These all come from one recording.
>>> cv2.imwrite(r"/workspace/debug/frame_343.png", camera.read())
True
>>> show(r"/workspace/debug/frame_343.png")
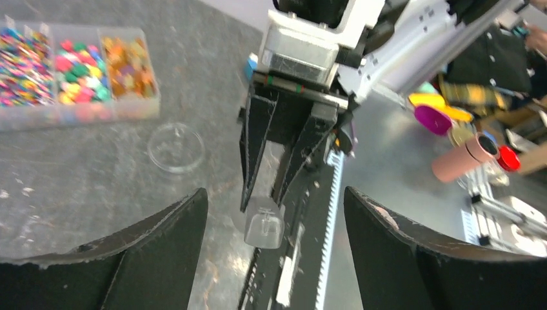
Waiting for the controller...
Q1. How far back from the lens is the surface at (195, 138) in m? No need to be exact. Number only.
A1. 0.52

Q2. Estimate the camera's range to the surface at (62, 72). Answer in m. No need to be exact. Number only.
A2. 0.45

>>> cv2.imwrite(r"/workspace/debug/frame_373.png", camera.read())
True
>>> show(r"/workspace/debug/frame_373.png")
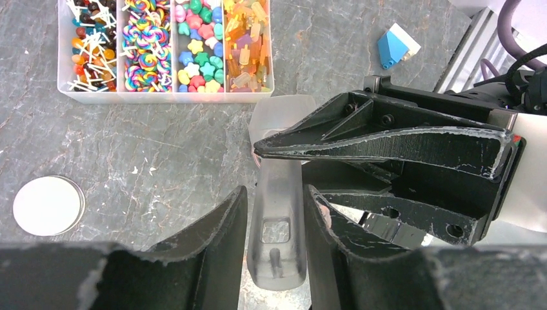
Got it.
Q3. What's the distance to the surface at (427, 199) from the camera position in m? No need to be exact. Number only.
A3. 0.15

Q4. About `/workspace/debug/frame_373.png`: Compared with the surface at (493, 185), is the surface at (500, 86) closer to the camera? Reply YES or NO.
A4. NO

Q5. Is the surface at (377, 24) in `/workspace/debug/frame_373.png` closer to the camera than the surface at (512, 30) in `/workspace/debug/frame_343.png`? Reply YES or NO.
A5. YES

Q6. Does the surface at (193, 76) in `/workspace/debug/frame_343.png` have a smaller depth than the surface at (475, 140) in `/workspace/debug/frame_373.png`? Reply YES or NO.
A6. NO

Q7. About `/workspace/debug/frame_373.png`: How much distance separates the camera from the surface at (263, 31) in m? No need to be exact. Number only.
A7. 0.45

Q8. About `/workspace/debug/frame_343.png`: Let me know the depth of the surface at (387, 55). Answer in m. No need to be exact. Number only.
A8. 0.45

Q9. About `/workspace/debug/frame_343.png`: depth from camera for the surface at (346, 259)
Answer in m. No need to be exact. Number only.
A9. 0.50

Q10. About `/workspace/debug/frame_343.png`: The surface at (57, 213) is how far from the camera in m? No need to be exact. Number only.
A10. 0.38

